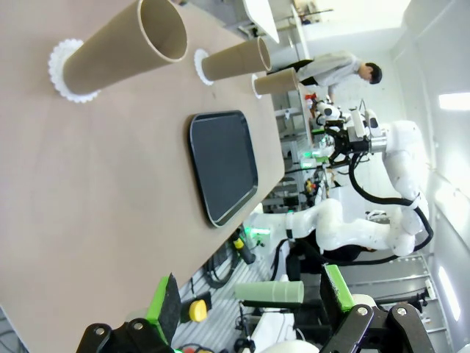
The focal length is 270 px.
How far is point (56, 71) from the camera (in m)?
0.27
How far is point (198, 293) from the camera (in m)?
0.76
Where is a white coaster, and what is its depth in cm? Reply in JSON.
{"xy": [66, 48], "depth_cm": 28.3}
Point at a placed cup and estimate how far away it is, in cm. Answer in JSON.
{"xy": [144, 38], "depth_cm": 21.9}
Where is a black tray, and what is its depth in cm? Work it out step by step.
Location: (221, 147)
Opposite edges: (214, 112), (234, 213)
Apparent size = sqrt((234 - 214)**2 + (213 - 112)**2) = 103 px
Real size ~ 26.2 cm
Distance from the camera = focal length * real size / apparent size = 270 * 26.2 / 103 = 68.7 cm
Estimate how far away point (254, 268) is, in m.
1.16
